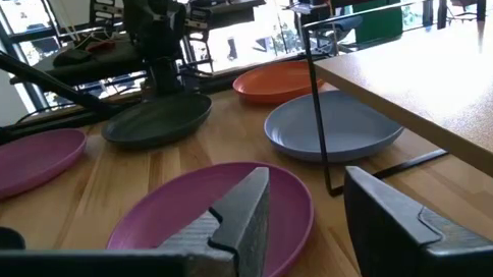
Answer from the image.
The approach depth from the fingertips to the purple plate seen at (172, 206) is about 218 mm.
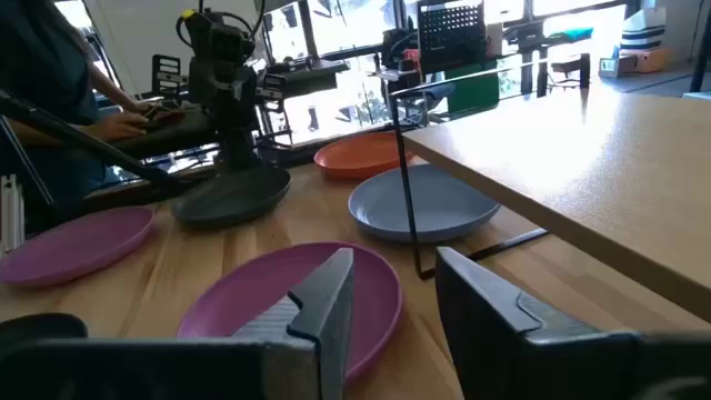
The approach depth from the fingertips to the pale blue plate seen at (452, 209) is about 343 mm.
